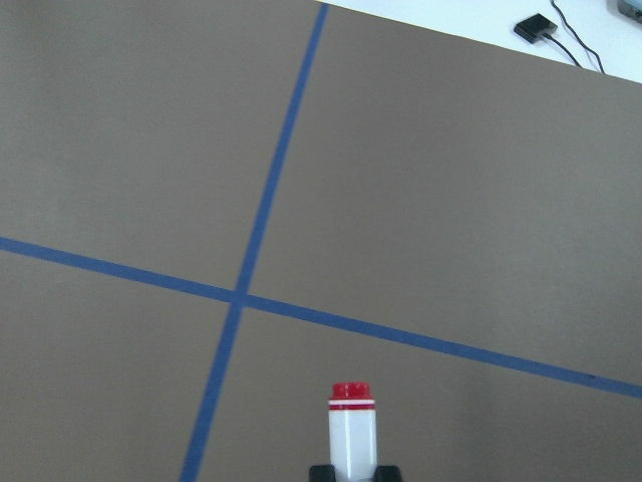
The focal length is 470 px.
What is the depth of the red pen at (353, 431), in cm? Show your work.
True size ≈ 1.6 cm
Opposite edges: (329, 433), (376, 431)
Size in the image = √((376 - 329)² + (433 - 431)²) = 47 px
Distance = focal length × true size / size in the image = 470 × 1.6 / 47 = 16.0 cm
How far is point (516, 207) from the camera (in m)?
0.462
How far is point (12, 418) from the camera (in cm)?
29.7
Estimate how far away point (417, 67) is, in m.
0.566
